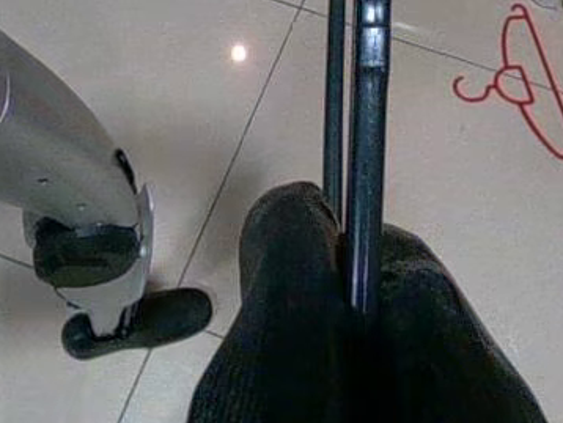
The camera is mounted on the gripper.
Compute the depth of the spot at x=112, y=252 in camera coordinates. (Unit: mm)
Answer: 527 millimetres.
Figure out the depth difference between the spot at x=227, y=115 and the closer spot at x=169, y=401
(Unit: mm)
Answer: 185 millimetres.
How far is the spot at x=456, y=49 from where the picture was taken? (Unit: mm)
Answer: 1051 millimetres.
Figure out whether the spot at x=52, y=348 or the spot at x=310, y=271 is nearer the camera.
Answer: The spot at x=310, y=271.
How far into the scene is the spot at x=354, y=304, counting from the camera? (Unit: mm)
Answer: 71 millimetres.
